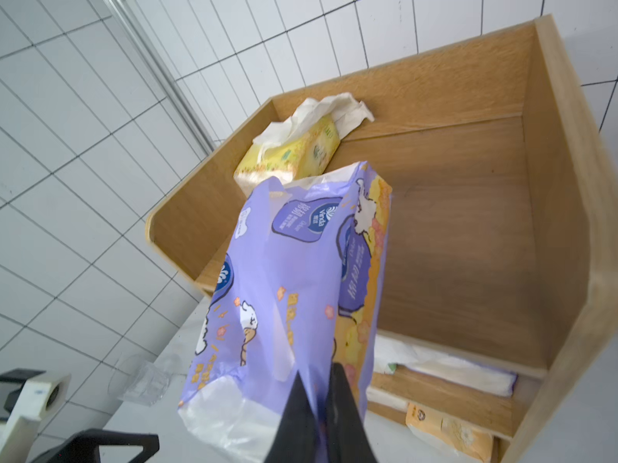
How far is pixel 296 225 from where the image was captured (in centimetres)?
12.1

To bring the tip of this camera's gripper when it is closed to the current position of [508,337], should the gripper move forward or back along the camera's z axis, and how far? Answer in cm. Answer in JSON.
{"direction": "forward", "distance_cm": 5.2}

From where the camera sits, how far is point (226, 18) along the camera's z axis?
1.644 ft

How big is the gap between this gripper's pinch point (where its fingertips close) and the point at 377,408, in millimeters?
401

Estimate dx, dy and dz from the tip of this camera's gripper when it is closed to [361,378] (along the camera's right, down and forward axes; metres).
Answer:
(0.014, 0.001, 0.001)

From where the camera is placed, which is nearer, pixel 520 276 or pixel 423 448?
pixel 520 276

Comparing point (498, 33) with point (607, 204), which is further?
point (498, 33)

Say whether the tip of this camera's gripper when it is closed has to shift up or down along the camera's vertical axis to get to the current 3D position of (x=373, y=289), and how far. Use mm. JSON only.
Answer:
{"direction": "up", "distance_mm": 26}

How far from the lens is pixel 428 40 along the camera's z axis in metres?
0.36

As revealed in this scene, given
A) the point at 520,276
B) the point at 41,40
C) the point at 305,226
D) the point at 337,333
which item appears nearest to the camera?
the point at 337,333

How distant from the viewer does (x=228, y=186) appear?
33.0 centimetres

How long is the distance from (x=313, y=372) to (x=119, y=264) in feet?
2.41

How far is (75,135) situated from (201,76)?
0.29 meters

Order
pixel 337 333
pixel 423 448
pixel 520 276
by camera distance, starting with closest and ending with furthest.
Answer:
pixel 337 333
pixel 520 276
pixel 423 448

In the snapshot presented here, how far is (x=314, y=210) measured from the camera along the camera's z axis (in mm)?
129

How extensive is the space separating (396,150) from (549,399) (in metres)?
0.26

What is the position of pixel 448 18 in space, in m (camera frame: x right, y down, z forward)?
(0.184, -0.261, 0.331)

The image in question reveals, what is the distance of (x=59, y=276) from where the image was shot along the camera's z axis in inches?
22.19

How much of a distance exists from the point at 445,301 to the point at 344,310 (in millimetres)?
115

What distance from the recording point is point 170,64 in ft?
2.17

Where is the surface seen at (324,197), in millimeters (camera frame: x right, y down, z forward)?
(8, -17, 137)

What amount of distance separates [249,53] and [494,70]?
0.45m

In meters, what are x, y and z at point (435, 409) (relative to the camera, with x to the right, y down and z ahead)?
(0.132, 0.173, 0.263)

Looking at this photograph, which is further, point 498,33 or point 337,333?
point 498,33

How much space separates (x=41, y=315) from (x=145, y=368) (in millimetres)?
220

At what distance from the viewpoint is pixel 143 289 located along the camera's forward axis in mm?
695

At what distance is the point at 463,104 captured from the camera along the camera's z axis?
0.28 m
